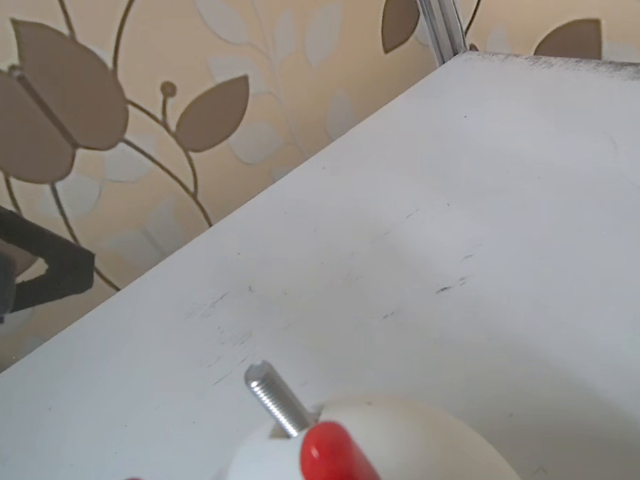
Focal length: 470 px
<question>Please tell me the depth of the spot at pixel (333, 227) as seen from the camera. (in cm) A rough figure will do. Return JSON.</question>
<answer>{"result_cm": 43}</answer>
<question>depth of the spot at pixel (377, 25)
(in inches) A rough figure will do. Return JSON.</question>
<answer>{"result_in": 25}</answer>
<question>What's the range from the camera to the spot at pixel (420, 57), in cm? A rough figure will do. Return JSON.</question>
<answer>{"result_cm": 67}</answer>
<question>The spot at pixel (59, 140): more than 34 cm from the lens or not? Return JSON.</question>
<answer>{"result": true}</answer>
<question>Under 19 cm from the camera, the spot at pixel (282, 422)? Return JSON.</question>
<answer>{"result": true}</answer>
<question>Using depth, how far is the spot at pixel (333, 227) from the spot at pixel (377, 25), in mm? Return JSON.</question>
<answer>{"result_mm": 335}</answer>
